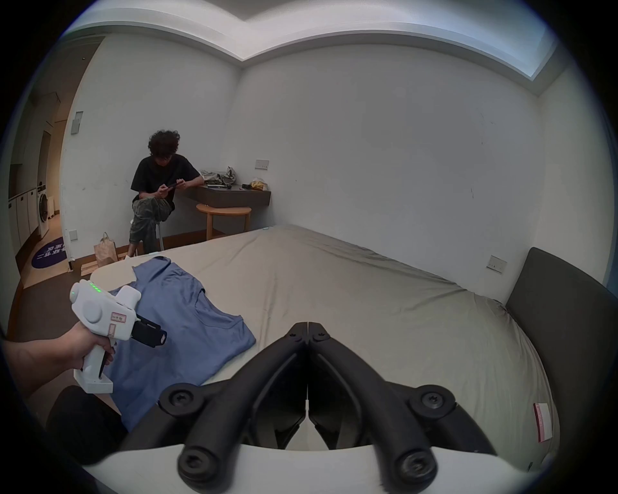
Query: From the camera, how far is pixel [425, 310]? I need it in cm. Leave out the unit.
Result: 68.4
Query: From the camera, how far is pixel [206, 323]? I need it in cm. Leave out the unit.
Result: 42.9
Query: From the camera, how far is pixel [253, 148]? I need it in cm. Leave out the unit.
Result: 166.8
Query: From the camera, how far is pixel [383, 244]? I need it in cm. Leave out the unit.
Result: 126.6
Query: From the camera, how far is pixel [463, 176]? I need it in cm. Leave out the unit.
Result: 87.5
Query: From the camera, how far is pixel [247, 295]? I need it in cm. Leave out the unit.
Result: 59.0
Query: Pixel [261, 191] is how far from the camera? I need it in cm. Leave out the unit.
Result: 156.3
Query: I need the actual distance from pixel [261, 191] to pixel [425, 310], not the on-screen one. I need it in cm. Leave out the unit.
Result: 151.9
